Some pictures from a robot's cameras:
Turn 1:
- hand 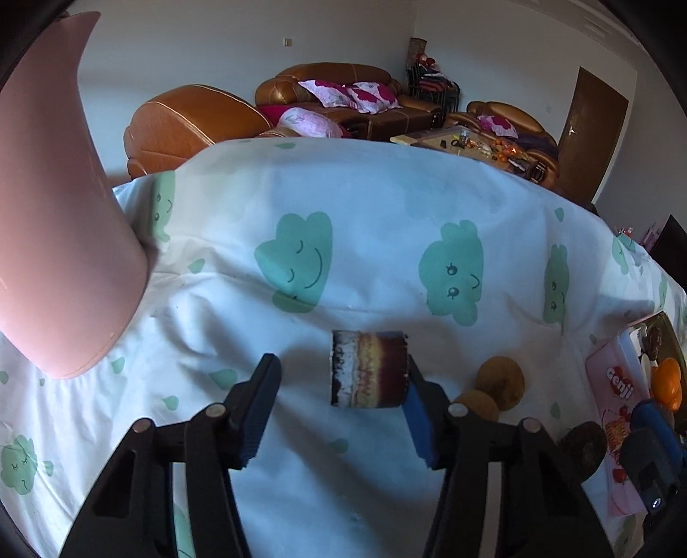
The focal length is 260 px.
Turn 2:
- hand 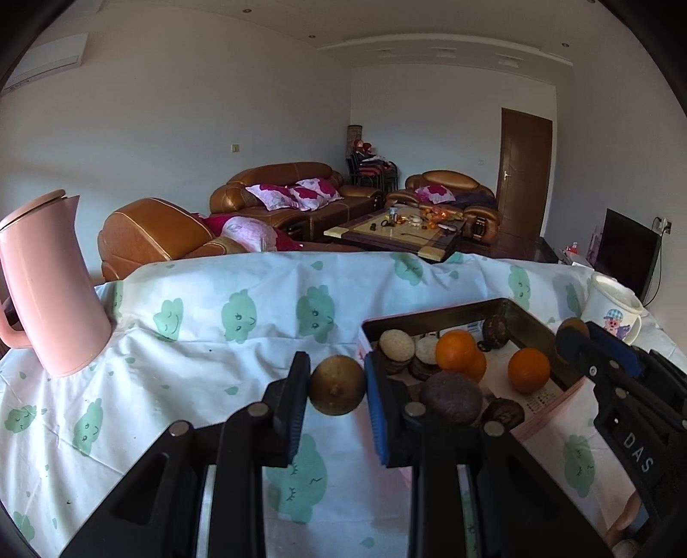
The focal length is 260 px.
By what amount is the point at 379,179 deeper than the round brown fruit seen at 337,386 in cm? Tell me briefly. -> About 361.1 cm further away.
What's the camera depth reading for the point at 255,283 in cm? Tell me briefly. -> 29.6 cm or so.
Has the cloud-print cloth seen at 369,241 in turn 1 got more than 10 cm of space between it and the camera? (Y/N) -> Y
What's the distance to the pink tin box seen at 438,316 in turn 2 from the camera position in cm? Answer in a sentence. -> That's 26.0 cm.
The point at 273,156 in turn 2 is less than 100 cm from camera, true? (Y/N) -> N
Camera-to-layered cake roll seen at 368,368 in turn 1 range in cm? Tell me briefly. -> About 9.7 cm from the camera.
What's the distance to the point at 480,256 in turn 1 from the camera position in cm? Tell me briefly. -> About 14.7 cm from the camera.
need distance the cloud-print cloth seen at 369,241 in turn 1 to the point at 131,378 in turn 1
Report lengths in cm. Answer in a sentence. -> I get 15.9 cm.
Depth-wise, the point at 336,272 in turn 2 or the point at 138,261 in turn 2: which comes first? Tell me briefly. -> Looks like the point at 336,272 in turn 2.
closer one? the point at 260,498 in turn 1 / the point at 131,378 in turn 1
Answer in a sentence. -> The point at 260,498 in turn 1 is closer.
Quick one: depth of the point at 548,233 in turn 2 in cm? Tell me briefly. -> Looks like 307.2 cm.
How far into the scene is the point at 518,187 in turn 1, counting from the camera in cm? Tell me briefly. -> 14.4 cm from the camera.
